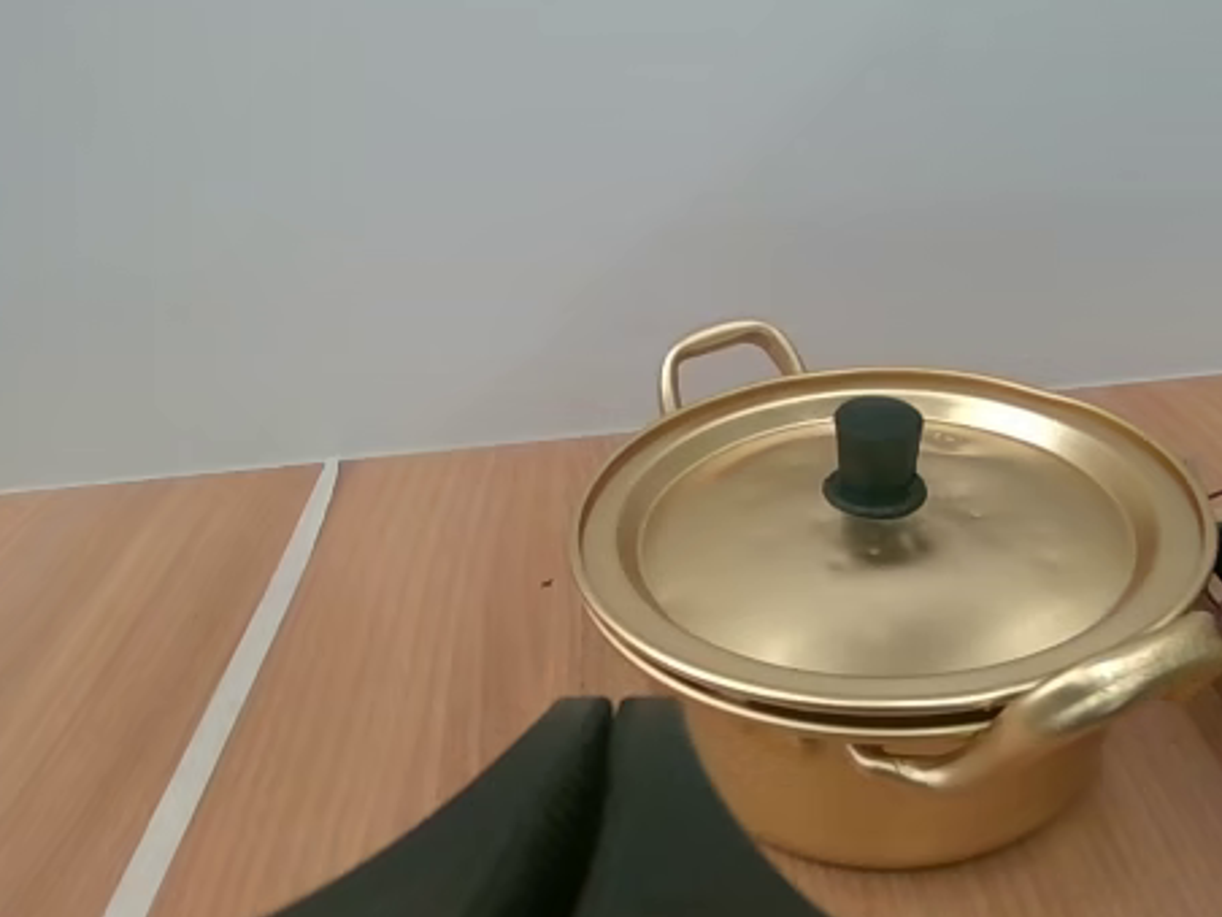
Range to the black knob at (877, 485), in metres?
~0.277 metres
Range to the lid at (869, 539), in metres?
~0.269 metres
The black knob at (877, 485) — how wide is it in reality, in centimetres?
~2.1 centimetres
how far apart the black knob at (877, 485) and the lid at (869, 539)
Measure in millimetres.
~16 millimetres
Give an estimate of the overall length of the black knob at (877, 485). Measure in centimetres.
~3.2 centimetres
